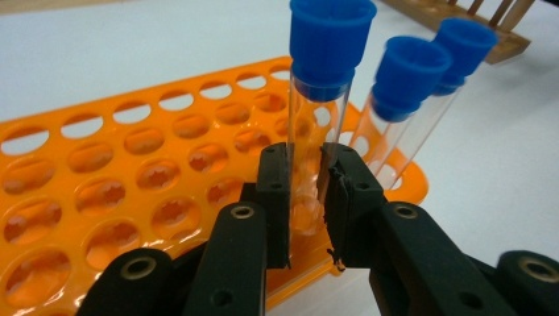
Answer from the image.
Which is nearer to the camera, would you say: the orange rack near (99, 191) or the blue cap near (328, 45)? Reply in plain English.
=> The blue cap is closer.
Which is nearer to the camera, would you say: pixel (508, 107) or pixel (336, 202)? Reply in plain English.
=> Pixel (336, 202) is closer.
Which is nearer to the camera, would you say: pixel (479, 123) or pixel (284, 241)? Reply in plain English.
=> Pixel (284, 241) is closer.
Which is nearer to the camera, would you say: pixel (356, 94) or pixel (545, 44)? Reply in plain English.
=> Pixel (356, 94) is closer.
